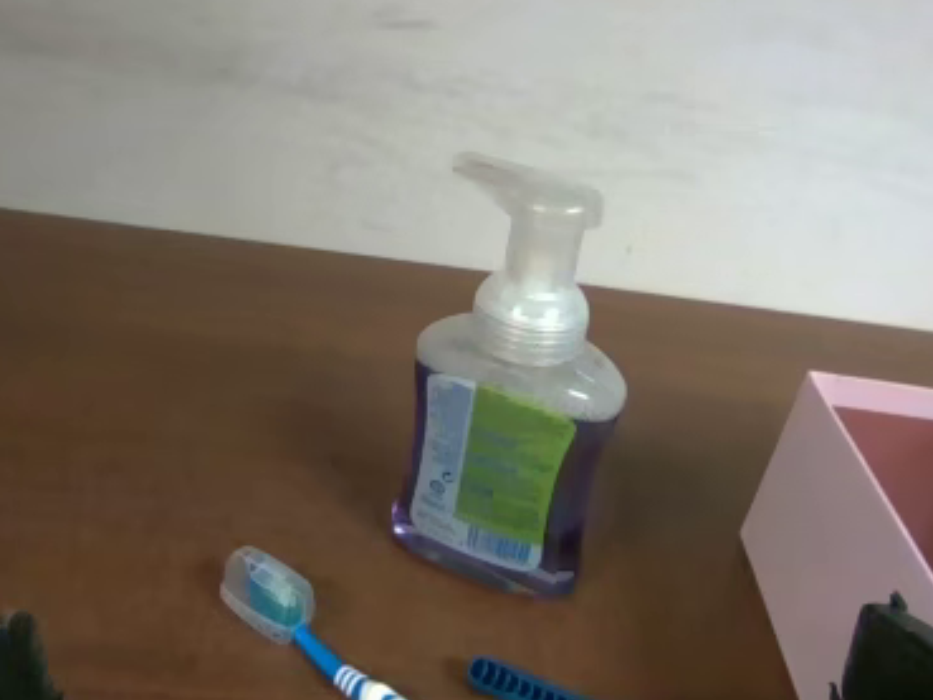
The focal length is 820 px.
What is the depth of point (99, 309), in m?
0.502
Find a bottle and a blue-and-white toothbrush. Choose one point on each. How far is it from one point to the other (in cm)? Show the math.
Bottle: pixel (522, 390), depth ≈ 29.1 cm
Blue-and-white toothbrush: pixel (264, 587), depth ≈ 30.1 cm
Difference across the image ≈ 11.9 cm
Depth difference = 30.1 − 29.1 = 1.0 cm
Distance = √(difference across the image² + depth difference²) = √(11.9² + 1.0²) = 11.9 cm
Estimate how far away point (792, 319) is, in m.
0.631
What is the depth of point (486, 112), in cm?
57.4
